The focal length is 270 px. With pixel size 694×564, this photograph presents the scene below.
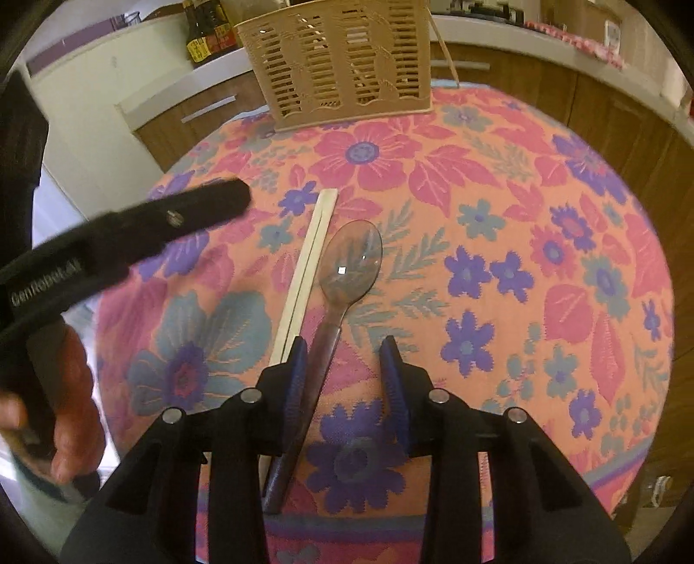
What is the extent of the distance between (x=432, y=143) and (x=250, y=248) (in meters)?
0.178

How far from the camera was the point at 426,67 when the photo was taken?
0.644ft

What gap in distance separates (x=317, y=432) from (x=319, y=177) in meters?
0.182

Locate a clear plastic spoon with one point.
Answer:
(343, 282)

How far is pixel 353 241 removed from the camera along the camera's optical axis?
161 millimetres

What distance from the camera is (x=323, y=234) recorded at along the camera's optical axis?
0.168 meters

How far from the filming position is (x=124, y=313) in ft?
0.574

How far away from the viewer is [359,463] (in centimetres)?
10.1

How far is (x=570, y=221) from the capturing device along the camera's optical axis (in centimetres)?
14.3

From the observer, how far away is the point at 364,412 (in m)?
0.114

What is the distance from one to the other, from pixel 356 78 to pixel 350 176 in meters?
0.123

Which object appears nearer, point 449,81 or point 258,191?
point 258,191

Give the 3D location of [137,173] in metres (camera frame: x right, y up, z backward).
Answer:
(-0.498, 0.260, -0.450)

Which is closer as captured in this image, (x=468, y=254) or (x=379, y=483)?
(x=379, y=483)

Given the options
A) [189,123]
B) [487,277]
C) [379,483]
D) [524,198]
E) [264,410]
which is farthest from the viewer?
[189,123]

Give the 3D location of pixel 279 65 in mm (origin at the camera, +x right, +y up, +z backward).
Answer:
(-67, 216, -195)

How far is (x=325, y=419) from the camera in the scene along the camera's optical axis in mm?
115

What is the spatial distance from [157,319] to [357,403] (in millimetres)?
158
